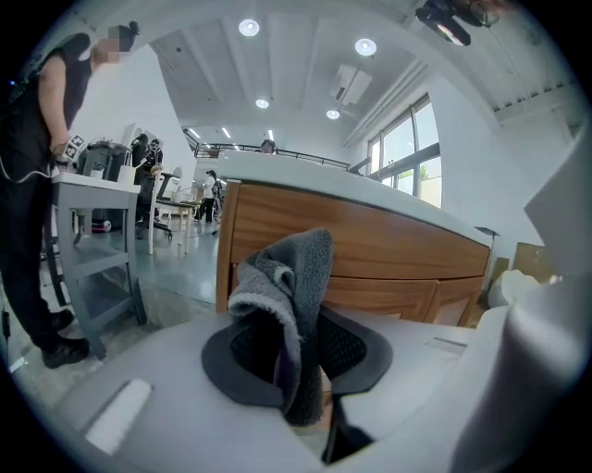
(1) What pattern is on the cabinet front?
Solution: Wood grain
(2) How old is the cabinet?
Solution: Can't tell from the photo
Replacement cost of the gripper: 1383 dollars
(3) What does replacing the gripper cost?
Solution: Replacing the gripper costs 1383 dollars.
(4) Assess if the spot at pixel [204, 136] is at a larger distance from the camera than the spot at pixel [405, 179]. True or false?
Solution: True
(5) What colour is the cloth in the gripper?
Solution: The cloth is grey.
